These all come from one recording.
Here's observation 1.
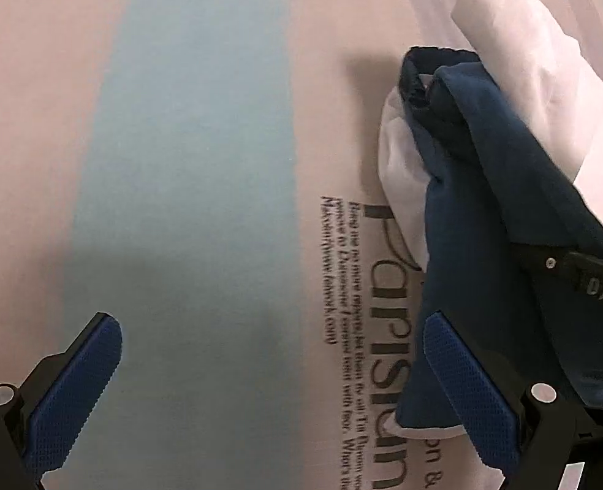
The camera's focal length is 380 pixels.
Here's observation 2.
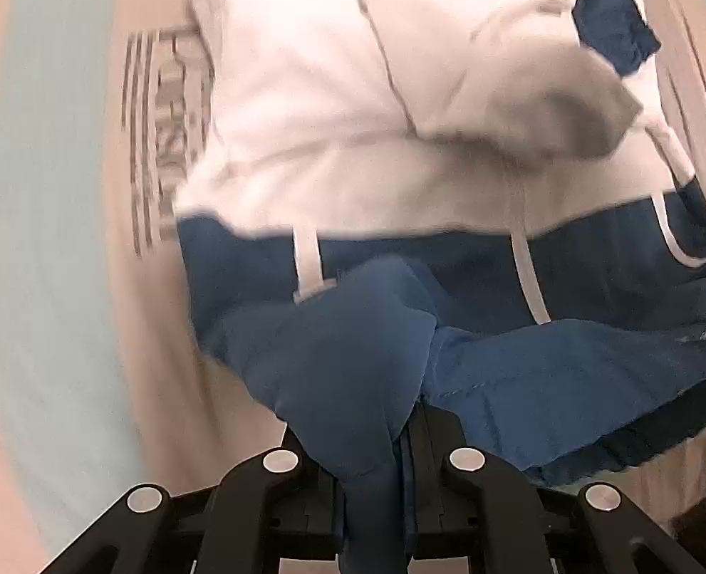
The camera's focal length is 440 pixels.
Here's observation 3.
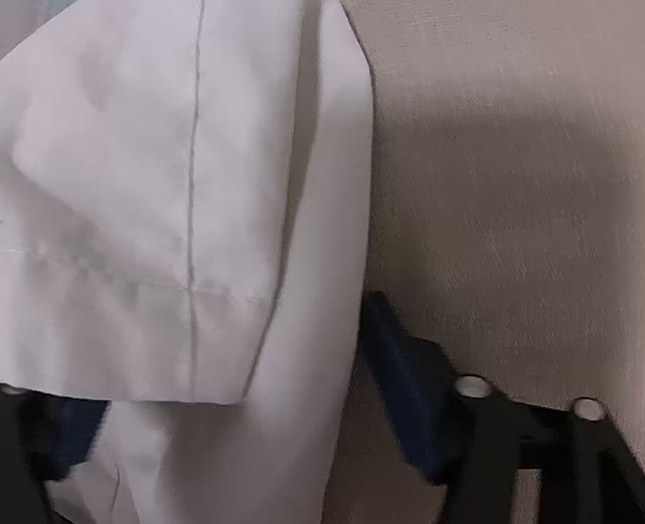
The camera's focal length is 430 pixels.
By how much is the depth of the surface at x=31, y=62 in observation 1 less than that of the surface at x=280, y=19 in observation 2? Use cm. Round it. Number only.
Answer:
10
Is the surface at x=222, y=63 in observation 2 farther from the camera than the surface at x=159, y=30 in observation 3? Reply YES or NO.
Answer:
YES.
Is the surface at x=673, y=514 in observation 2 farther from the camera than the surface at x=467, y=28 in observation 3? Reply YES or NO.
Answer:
YES.
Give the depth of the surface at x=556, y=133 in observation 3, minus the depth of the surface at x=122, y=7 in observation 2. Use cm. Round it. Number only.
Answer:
-21
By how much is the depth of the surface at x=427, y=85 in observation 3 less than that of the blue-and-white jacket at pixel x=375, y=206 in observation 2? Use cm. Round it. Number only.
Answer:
21
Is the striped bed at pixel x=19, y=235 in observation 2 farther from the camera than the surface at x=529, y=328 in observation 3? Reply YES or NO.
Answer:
YES.
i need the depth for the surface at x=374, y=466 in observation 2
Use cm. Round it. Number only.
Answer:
8
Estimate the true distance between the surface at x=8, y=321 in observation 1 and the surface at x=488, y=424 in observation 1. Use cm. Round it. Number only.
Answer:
24
